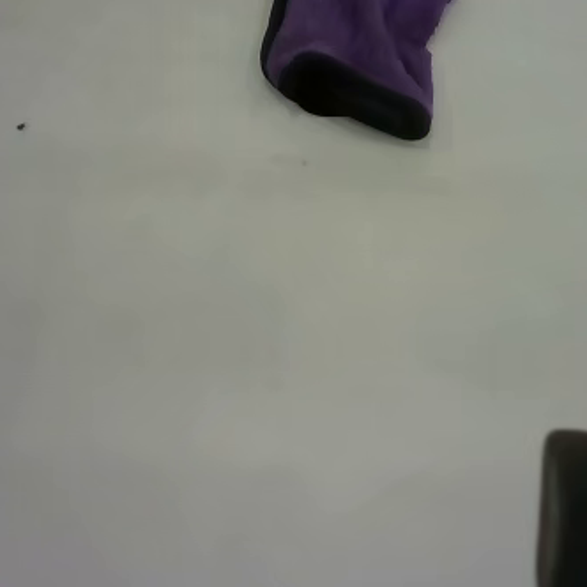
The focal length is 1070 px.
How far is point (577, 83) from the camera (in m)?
0.58
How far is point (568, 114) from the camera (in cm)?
56.9
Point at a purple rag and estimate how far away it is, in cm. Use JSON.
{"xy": [358, 6], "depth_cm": 58.8}
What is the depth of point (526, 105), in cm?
57.3
